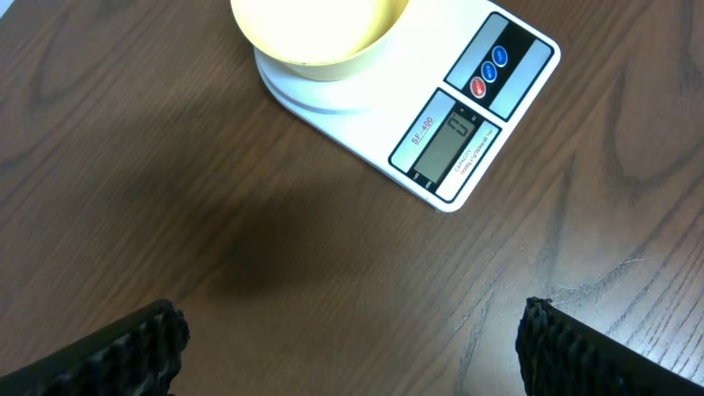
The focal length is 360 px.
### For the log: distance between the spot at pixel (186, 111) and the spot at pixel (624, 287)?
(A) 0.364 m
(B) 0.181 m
(A) 0.364 m

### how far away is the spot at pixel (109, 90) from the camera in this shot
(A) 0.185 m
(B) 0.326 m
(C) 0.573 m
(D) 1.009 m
(B) 0.326 m

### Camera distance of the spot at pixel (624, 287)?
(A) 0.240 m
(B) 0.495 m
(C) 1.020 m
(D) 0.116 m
(A) 0.240 m

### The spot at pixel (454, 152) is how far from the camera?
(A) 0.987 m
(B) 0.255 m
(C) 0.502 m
(B) 0.255 m

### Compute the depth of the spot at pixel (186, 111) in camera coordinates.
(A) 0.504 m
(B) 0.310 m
(B) 0.310 m

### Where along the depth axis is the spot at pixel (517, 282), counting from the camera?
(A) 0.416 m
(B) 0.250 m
(B) 0.250 m

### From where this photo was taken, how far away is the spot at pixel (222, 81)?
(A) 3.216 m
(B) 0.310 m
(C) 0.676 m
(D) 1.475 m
(B) 0.310 m

